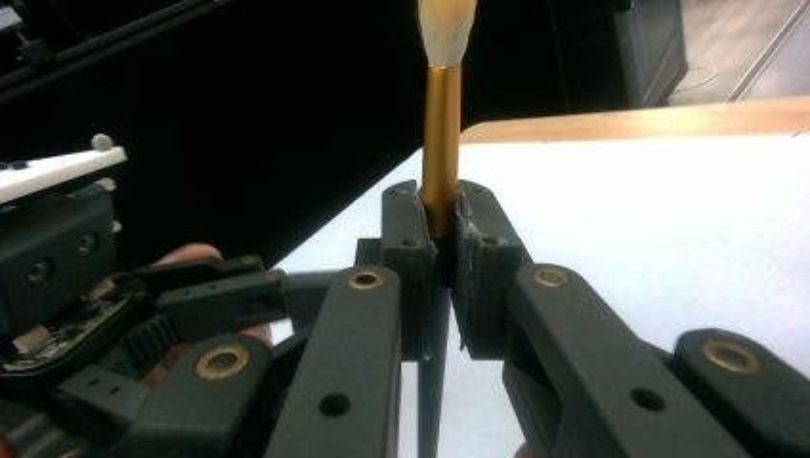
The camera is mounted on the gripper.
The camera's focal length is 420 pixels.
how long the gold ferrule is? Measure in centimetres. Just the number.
4.1
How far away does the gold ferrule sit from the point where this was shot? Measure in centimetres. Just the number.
9.9
